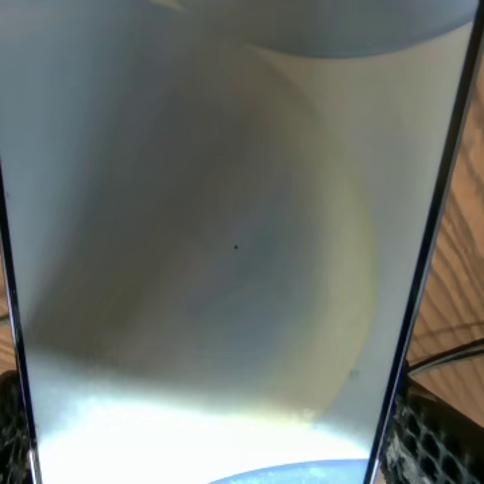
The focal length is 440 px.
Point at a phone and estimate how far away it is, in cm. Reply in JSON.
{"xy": [222, 133], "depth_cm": 6.9}
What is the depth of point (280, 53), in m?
0.065
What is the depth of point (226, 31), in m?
0.064
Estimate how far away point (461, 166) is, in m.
0.175
